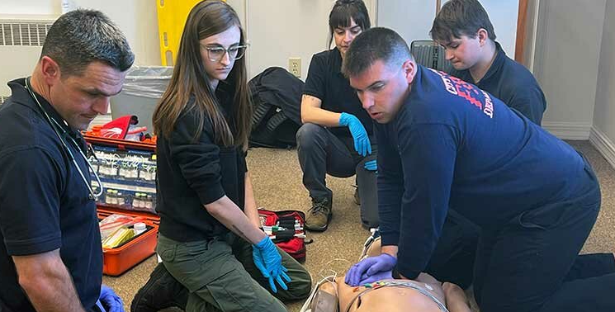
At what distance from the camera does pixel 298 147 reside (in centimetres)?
304

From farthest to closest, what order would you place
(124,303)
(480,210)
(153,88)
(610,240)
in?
(153,88) → (610,240) → (124,303) → (480,210)

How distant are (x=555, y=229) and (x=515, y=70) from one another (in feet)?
2.51

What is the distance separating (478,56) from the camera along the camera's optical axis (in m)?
2.52

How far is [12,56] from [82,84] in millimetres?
3278

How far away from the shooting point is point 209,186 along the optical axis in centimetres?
201

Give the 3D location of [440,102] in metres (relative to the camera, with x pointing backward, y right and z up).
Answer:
(-1.73, 0.33, 0.13)

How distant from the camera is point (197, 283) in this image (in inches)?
82.2

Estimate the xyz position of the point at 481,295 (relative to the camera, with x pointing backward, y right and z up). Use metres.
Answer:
(-2.12, 0.52, -0.42)

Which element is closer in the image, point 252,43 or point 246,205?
point 246,205

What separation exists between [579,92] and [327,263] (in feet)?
7.68

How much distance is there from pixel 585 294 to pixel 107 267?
161 centimetres

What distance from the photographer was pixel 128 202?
2985 millimetres

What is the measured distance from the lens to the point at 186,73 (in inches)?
79.9

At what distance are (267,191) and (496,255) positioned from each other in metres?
1.58

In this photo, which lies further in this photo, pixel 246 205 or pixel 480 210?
pixel 246 205

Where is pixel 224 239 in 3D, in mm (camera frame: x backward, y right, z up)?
(-2206, -262, -264)

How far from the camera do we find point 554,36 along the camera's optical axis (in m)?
4.13

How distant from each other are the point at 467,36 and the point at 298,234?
98cm

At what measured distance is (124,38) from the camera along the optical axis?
1369mm

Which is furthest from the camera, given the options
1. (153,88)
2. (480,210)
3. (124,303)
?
(153,88)

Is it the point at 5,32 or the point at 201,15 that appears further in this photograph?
the point at 5,32

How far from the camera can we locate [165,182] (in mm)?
2067
